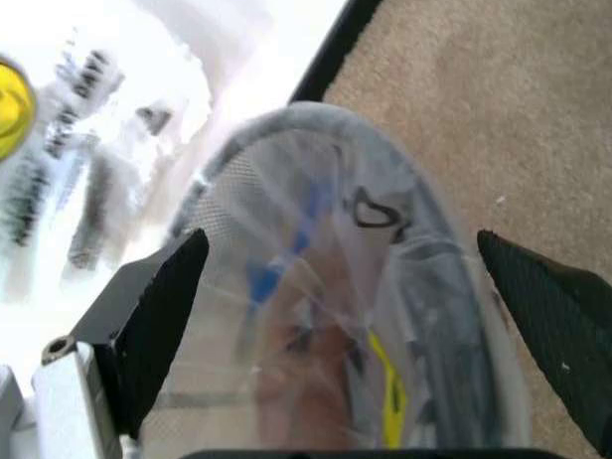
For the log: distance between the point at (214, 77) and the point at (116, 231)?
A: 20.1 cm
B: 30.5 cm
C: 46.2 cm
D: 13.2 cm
A: 20.1 cm
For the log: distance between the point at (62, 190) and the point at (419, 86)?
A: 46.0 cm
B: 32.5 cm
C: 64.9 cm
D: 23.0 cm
A: 46.0 cm
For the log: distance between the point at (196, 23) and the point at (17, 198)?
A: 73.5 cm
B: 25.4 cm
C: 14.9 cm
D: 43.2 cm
B: 25.4 cm
